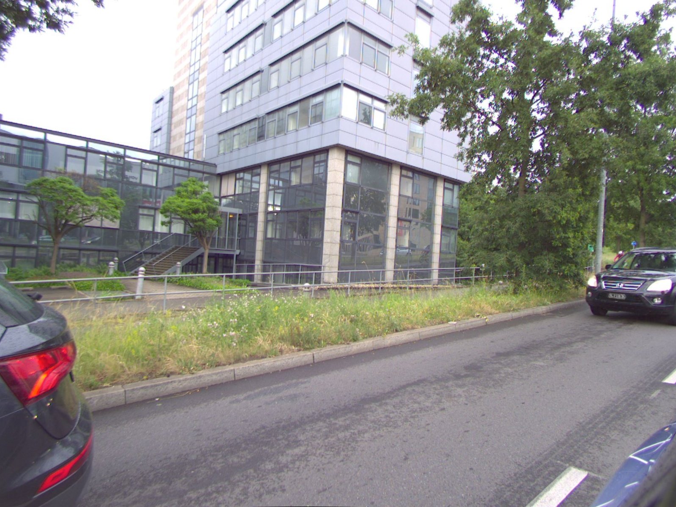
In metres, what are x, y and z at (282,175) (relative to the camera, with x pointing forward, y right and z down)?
(31.56, -4.28, -5.67)

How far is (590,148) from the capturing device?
1309 centimetres

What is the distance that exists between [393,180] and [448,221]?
678cm

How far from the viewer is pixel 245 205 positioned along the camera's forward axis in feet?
104

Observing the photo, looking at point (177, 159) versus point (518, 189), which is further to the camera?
point (177, 159)

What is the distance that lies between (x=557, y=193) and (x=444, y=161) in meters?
18.8

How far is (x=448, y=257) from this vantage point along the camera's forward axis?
105ft

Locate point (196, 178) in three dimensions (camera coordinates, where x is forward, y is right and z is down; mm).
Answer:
(33442, -11562, -5948)

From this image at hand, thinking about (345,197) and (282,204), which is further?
(282,204)

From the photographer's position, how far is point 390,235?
89.9 feet

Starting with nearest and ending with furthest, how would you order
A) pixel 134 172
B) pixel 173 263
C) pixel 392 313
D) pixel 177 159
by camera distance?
pixel 392 313 < pixel 173 263 < pixel 134 172 < pixel 177 159

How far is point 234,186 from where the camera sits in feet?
109

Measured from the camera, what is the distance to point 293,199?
88.8 ft

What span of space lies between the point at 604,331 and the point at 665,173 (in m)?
18.8

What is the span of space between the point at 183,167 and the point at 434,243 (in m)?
20.2

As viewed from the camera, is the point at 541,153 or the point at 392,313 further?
the point at 541,153

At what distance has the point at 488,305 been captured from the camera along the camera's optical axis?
9.99 meters

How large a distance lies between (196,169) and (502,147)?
2661 centimetres

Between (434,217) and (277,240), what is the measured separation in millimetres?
11469

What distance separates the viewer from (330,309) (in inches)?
324

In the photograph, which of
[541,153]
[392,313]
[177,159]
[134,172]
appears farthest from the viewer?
[177,159]

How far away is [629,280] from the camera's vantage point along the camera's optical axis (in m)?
9.83

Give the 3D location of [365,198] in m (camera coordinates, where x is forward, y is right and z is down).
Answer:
(25.95, 1.66, -3.24)
